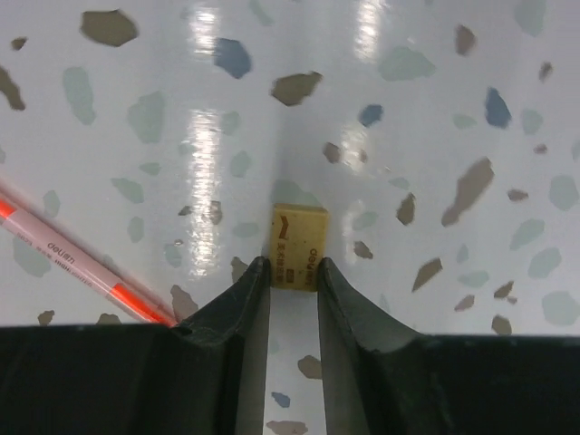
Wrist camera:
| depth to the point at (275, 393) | 17.6 centimeters |
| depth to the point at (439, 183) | 14.6 centimeters |
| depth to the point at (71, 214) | 14.9 centimeters |
